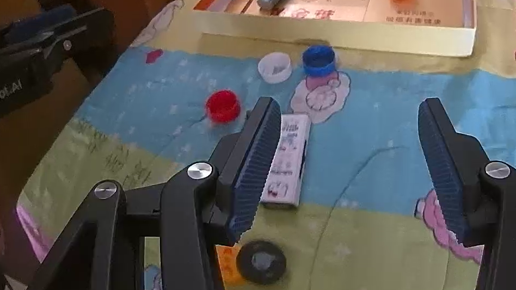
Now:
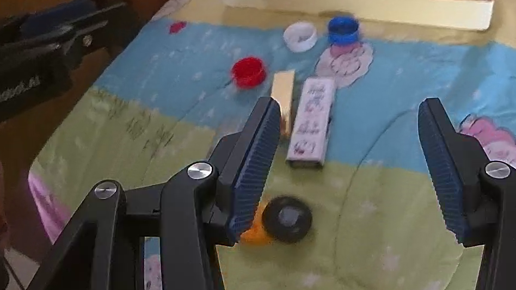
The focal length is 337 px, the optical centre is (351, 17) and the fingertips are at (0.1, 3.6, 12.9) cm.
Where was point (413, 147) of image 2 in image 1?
[389, 188]
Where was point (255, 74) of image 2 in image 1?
[229, 109]
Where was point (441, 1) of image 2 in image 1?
[421, 26]
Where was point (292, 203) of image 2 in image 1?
[265, 247]
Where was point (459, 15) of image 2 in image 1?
[440, 41]
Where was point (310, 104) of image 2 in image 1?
[283, 143]
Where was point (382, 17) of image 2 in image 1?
[360, 44]
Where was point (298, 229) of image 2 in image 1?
[271, 273]
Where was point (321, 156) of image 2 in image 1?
[295, 198]
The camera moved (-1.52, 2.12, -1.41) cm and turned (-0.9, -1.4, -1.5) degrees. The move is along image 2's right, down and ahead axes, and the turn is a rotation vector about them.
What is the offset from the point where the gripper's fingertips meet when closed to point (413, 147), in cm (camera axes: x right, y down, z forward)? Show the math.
In image 1: (389, 188)
Lens distortion: too large to triangulate
Depth ≈ 21.8 cm
Right of the camera ≈ 4.3 cm
Down from the camera ≈ 9.0 cm
From the fingertips = (right, down, depth) - fingertips = (4.3, 9.0, 21.8) - (0.1, 3.6, 12.9) = (4.2, 5.4, 8.9) cm
Would closing now pinch that exact spot? no
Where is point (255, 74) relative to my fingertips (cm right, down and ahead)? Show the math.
In image 1: (229, 109)
Lens distortion: too large to triangulate
Depth ≈ 27.8 cm
Right of the camera ≈ -8.3 cm
Down from the camera ≈ 4.9 cm
From the fingertips = (right, down, depth) - fingertips = (-8.3, 4.9, 27.8) - (0.1, 3.6, 12.9) = (-8.4, 1.3, 14.9) cm
Would closing now pinch that exact spot? no
